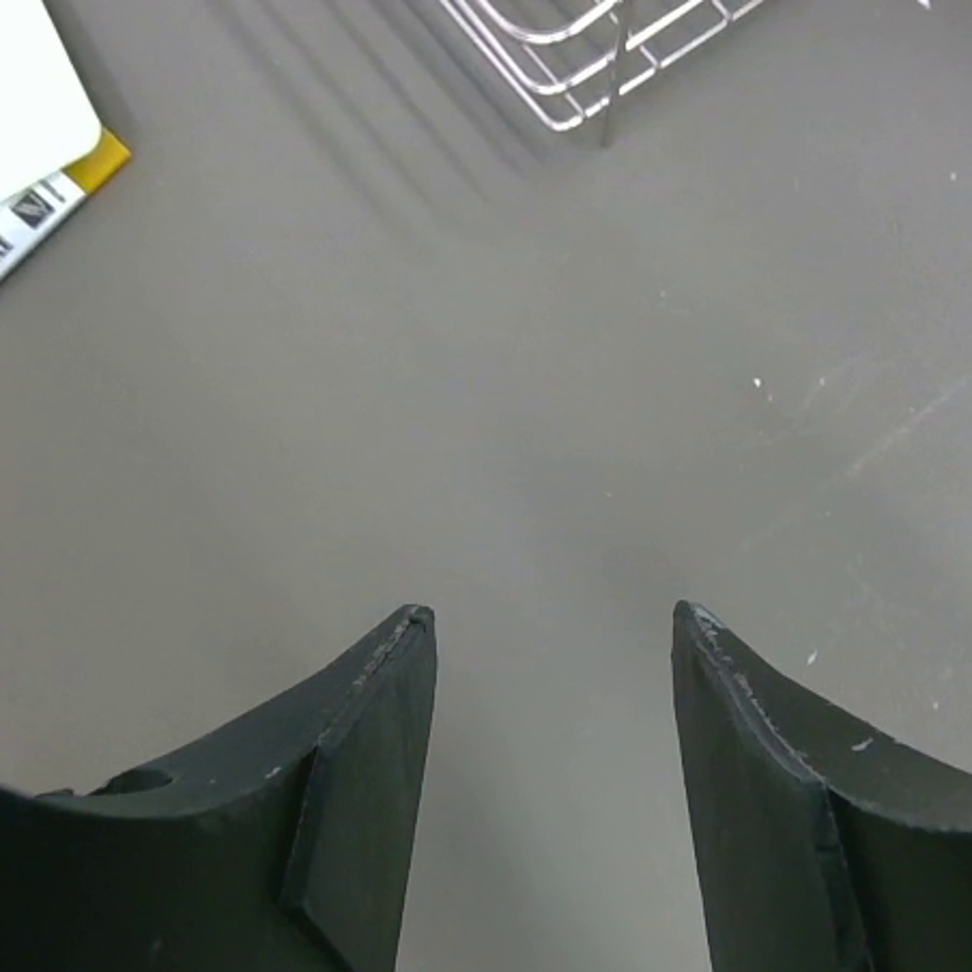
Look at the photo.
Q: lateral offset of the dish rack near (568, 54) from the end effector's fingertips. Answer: 6 millimetres to the right.
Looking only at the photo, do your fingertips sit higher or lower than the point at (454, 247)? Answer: Lower.
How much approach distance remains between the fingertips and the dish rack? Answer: About 248 millimetres.
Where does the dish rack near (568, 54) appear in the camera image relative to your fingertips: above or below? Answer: Above.
